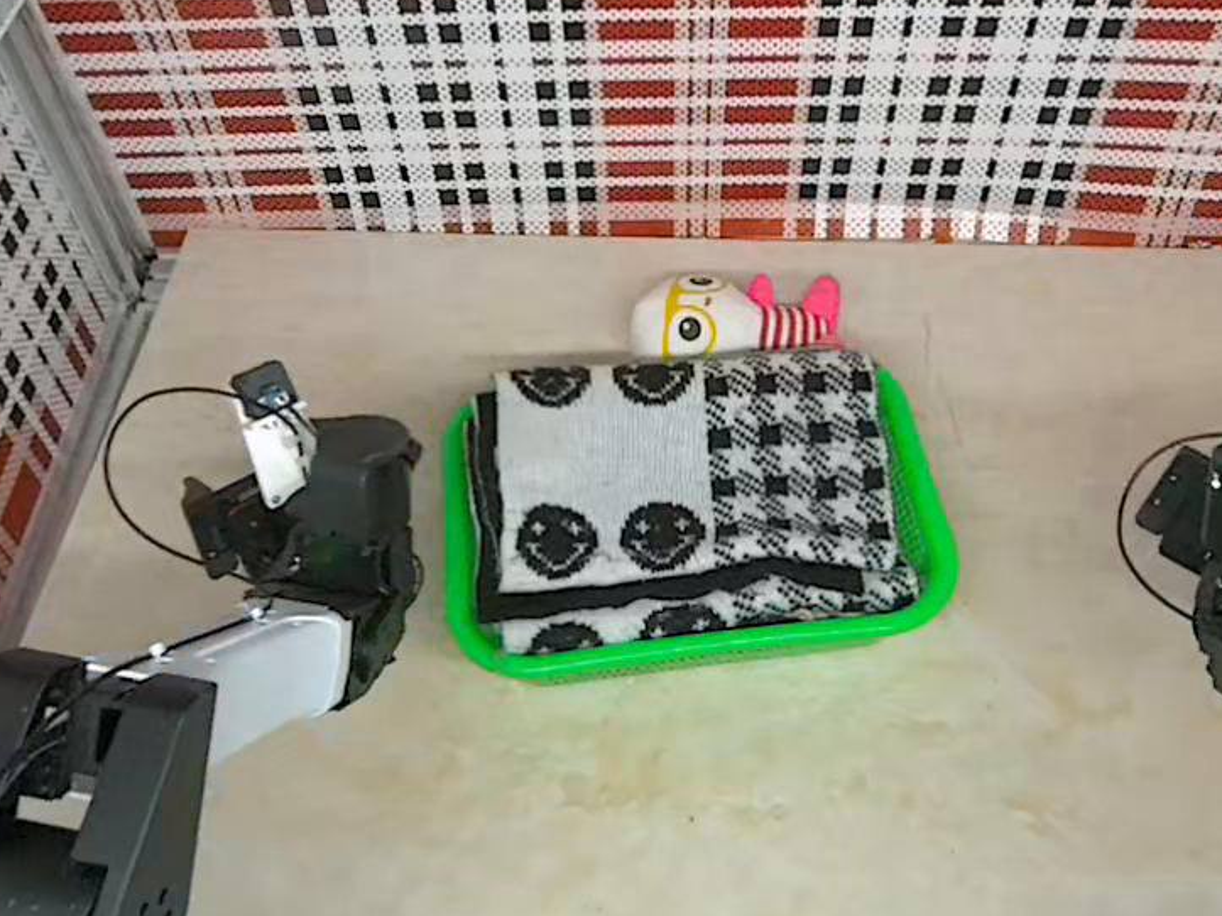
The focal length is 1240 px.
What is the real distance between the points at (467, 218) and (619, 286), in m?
0.178
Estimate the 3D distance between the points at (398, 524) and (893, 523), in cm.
36.6
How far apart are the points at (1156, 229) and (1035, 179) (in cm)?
14.1
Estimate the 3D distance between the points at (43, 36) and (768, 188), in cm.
67.8
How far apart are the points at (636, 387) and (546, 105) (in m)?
0.338
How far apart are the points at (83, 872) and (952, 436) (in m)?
0.813
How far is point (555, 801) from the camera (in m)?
0.892
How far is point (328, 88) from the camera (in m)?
1.139
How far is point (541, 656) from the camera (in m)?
0.859
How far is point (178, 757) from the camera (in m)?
0.479
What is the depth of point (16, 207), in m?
1.086
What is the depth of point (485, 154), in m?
1.214
